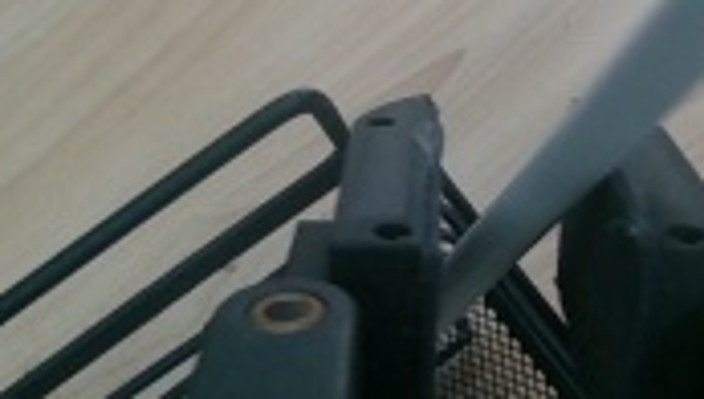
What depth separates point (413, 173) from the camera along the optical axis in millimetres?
90

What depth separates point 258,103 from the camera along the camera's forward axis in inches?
10.77

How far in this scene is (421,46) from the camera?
0.266 metres

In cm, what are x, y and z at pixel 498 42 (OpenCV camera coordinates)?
(4.4, -4.7, 26.1)

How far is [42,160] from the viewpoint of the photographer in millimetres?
287

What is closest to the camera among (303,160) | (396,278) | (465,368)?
(396,278)

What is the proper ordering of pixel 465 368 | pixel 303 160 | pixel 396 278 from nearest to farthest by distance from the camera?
pixel 396 278, pixel 465 368, pixel 303 160

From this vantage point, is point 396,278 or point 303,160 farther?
point 303,160

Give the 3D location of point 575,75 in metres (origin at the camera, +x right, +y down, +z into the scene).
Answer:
(0.065, -0.036, 0.252)

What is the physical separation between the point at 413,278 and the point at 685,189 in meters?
0.027

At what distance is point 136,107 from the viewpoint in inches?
11.20

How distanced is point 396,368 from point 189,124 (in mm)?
208

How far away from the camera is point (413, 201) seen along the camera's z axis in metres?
0.085

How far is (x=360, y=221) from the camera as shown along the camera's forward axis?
0.081 metres

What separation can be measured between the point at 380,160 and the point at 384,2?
191 millimetres

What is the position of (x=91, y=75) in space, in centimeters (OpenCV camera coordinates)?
(-8.4, -4.1, 29.2)

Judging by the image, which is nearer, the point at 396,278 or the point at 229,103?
the point at 396,278

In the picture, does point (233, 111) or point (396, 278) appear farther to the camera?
point (233, 111)

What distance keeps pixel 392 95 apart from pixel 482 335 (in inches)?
3.02

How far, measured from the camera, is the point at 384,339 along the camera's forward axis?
0.080 m

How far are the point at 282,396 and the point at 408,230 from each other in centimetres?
2.2

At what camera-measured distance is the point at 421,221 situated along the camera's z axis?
0.266 ft
